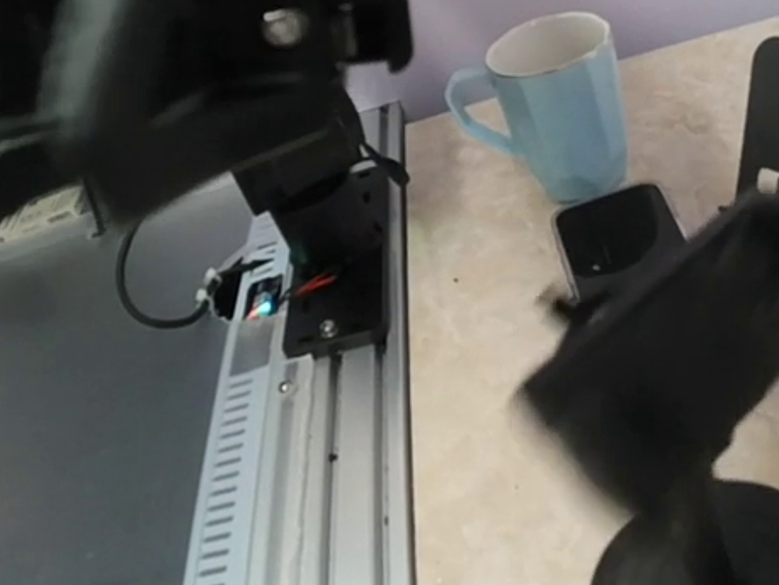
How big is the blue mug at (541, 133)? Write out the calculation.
Actual size: about 12.1 cm
Edge pixels: (520, 25), (555, 200)
Size in pixels = sqrt((555 - 520)^2 + (200 - 25)^2) = 178 px
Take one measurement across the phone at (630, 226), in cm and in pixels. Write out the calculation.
Actual size: about 7.5 cm
Edge pixels: (564, 260), (669, 207)
Size in pixels = sqrt((669 - 564)^2 + (260 - 207)^2) = 118 px
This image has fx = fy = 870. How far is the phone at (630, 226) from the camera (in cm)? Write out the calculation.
Distance = focal length * actual size / size in pixels = 870 * 7.5 / 118 = 55.3 cm
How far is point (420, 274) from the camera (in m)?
0.58
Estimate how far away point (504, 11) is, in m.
0.75
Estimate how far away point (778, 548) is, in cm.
35.0
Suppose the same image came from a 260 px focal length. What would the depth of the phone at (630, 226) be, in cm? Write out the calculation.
Distance = focal length * actual size / size in pixels = 260 * 7.5 / 118 = 16.5 cm
